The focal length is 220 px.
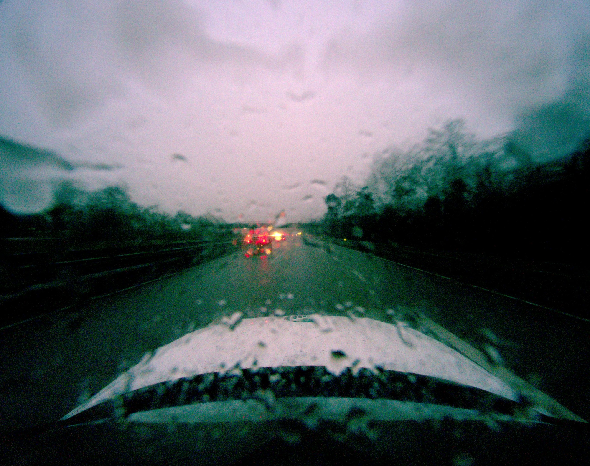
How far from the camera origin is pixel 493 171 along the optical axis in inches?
1191

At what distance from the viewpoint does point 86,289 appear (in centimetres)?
605

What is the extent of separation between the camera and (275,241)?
4411cm

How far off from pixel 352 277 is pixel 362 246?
51.0 feet

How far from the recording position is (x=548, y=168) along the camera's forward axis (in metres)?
19.1

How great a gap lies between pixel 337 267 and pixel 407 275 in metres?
2.76

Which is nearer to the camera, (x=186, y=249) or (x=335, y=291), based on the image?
(x=335, y=291)

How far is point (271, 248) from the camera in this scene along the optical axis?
15.7 meters

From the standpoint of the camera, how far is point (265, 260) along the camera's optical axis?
15.3m

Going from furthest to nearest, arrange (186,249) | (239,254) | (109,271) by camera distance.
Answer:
(239,254) → (186,249) → (109,271)

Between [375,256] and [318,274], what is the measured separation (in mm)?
8744

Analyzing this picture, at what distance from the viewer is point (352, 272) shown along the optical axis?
8798mm

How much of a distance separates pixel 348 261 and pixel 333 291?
6384mm

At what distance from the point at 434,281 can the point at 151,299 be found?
8295 mm

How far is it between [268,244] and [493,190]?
33284mm

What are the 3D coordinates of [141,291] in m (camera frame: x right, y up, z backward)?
(-4.48, -1.68, -6.28)

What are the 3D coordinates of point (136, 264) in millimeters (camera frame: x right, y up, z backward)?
(-6049, -1197, -8194)

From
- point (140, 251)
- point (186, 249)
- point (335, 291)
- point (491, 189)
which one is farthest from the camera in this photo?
point (491, 189)

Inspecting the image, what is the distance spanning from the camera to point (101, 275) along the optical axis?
743 centimetres

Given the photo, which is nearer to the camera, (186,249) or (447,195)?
(186,249)

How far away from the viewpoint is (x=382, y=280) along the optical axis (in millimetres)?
7197

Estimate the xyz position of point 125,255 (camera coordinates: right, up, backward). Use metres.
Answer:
(-6.83, -0.94, -8.67)

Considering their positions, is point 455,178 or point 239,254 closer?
point 239,254
